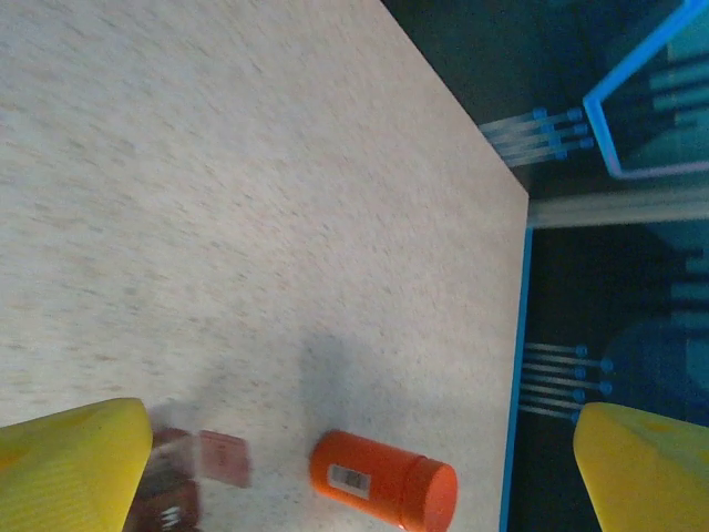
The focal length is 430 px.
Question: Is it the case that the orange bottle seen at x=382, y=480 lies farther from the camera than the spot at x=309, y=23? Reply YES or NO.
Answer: NO

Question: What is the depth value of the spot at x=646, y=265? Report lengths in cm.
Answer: 70.5 centimeters

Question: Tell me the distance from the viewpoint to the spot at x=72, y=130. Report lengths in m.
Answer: 0.225 meters

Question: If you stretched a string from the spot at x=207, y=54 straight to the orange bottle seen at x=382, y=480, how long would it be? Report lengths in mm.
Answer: 321 millimeters

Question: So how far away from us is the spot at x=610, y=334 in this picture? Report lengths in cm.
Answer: 70.8 centimeters

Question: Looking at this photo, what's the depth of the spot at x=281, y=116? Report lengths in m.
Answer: 0.338 meters

